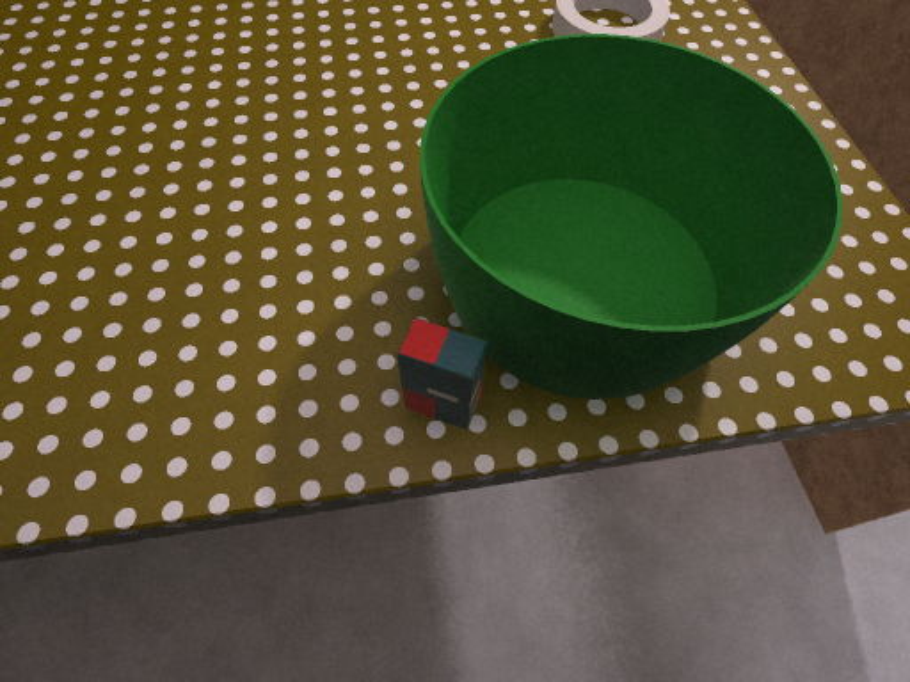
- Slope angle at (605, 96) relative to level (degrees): 84
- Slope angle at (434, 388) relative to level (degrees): 90
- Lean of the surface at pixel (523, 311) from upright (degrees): 2
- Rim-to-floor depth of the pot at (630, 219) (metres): 0.107
